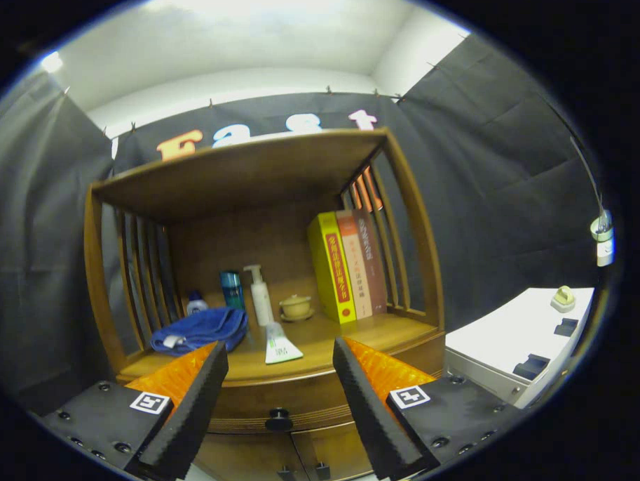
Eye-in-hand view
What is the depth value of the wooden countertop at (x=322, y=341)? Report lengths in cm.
About 38.9 cm from the camera.
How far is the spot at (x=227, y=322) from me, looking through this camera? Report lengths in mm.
I'd estimate 414 mm.
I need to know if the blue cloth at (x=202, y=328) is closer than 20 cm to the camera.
Nope
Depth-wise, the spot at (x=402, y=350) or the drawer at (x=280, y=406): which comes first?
The drawer at (x=280, y=406) is in front.
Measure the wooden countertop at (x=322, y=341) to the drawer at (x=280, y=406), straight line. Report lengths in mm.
Looks like 164 mm.
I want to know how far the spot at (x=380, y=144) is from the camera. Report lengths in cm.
Depth: 41.2 cm.
